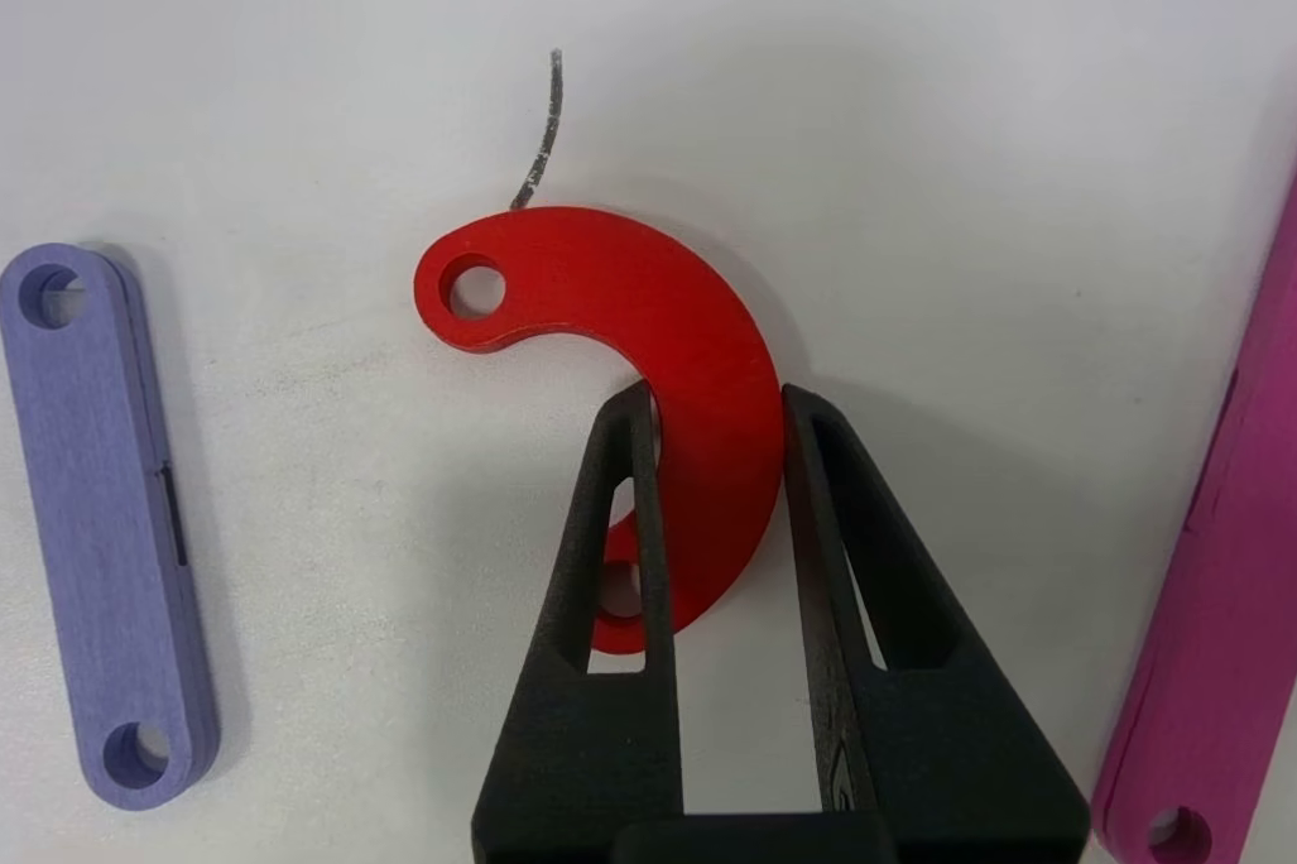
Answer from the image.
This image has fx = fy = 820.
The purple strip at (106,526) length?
3.4 inches
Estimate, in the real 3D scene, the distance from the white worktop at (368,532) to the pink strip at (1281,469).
5.3 inches
